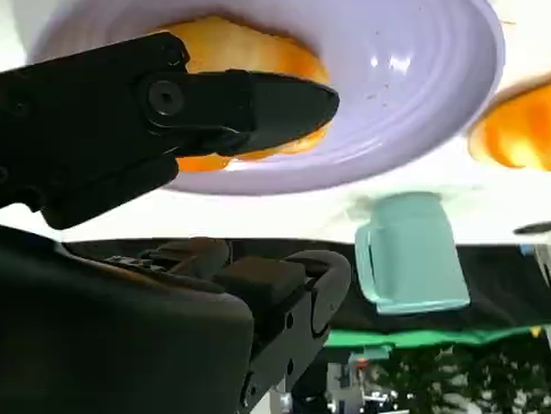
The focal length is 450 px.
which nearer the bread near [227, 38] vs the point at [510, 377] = the bread near [227, 38]
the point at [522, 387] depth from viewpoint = 355.2 cm
